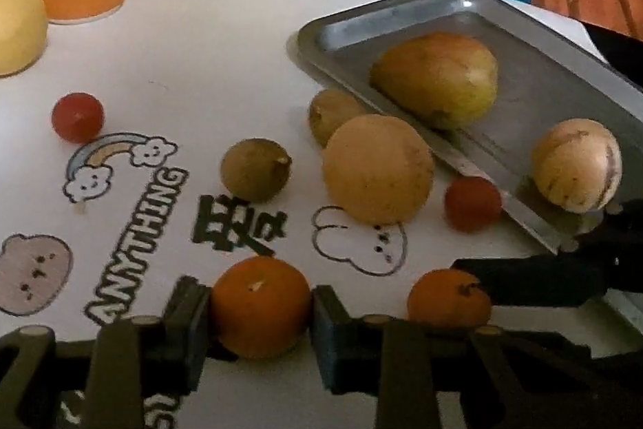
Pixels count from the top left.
In image coordinates where x increases rightward, what sign, negative or positive, does the horizontal displacement from the kiwi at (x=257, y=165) to the tan round fruit at (x=379, y=168) have?
Positive
If a vertical line swept across the image from left to right, which would it hit last: the kiwi or the tan round fruit at (x=379, y=168)?
The tan round fruit
